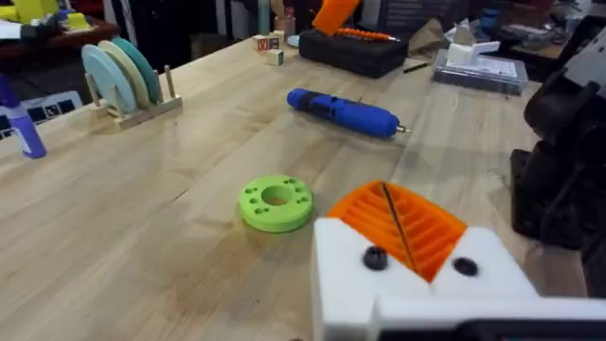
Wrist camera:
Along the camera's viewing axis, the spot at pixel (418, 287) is 103 millimeters out.
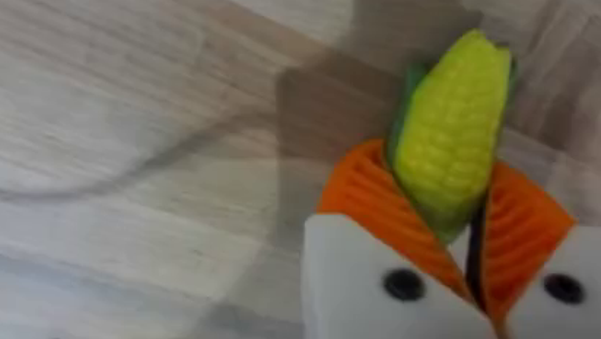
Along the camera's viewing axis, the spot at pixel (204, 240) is 216 millimeters out.
